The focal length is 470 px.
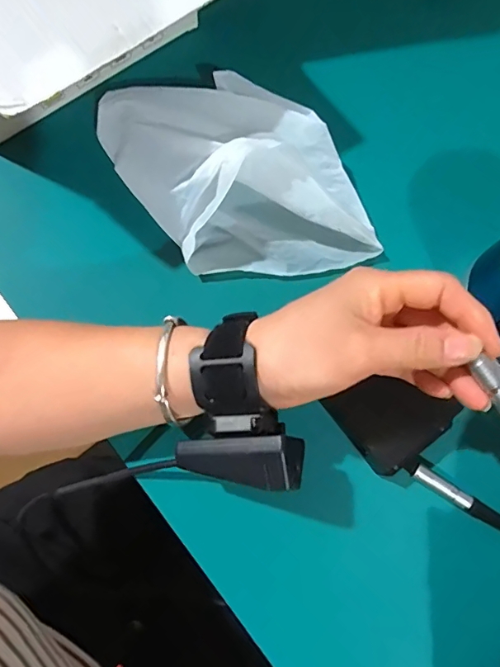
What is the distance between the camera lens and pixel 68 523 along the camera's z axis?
1.469 feet

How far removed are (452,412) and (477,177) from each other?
0.198 meters

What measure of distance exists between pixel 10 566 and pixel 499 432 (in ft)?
1.353

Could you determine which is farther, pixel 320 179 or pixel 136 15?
pixel 320 179

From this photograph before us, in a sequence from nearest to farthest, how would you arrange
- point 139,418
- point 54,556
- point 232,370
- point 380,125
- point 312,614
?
point 232,370 → point 139,418 → point 312,614 → point 380,125 → point 54,556

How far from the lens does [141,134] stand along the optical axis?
0.331 metres

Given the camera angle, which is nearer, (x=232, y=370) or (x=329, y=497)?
(x=232, y=370)

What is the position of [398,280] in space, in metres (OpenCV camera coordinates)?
(0.078, -0.028, 0.249)

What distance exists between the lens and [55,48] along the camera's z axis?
10.08 inches

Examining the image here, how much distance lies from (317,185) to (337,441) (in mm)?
176

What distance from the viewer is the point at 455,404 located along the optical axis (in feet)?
0.990

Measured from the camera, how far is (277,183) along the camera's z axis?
0.320 m

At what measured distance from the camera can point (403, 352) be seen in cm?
23.6

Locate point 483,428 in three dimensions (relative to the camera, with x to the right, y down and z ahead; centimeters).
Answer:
(16.3, 6.6, 33.0)

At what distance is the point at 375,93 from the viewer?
39.4 cm

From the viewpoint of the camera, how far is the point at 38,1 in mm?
256

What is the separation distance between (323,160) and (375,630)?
31.5cm

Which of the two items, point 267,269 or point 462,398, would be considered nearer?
point 462,398

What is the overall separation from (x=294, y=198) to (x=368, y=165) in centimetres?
9.1

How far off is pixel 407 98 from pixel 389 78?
0.024 m

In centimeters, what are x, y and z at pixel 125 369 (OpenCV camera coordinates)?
(-7.1, 2.1, 27.2)

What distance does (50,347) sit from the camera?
270 mm

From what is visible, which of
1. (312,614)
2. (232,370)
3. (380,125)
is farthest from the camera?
(380,125)
